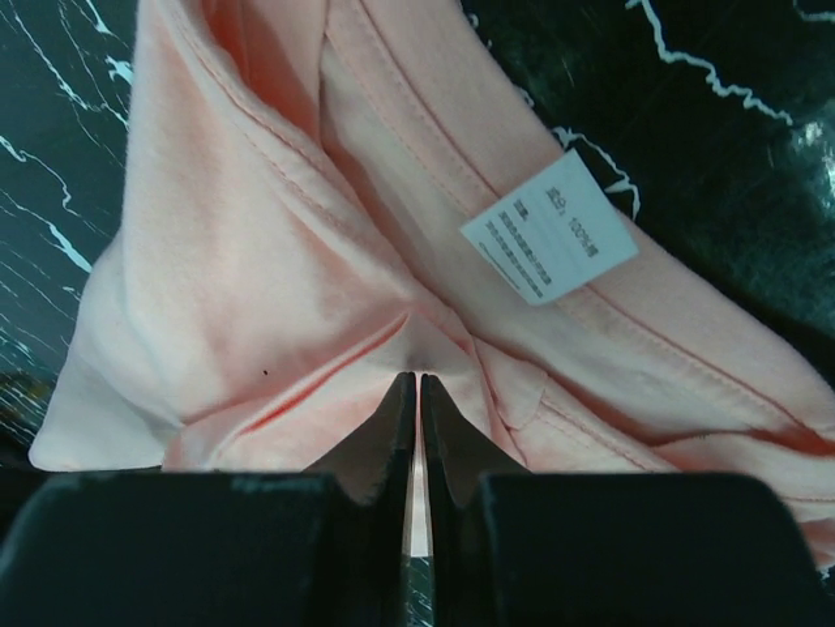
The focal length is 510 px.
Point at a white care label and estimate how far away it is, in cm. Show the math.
Position in the image: (555, 234)
Edges: (517, 189), (583, 283)
Span in pixels = √((583 − 517)² + (283 − 189)²) = 115 px
Actual span ≈ 2.6 cm
Distance from the camera = focal length × actual span / span in pixels = 510 × 2.6 / 115 = 11.5 cm
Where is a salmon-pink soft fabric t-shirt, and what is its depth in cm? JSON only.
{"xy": [320, 143], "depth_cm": 12.8}
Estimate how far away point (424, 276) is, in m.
0.144
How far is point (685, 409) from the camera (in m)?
0.137
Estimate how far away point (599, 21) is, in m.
0.090
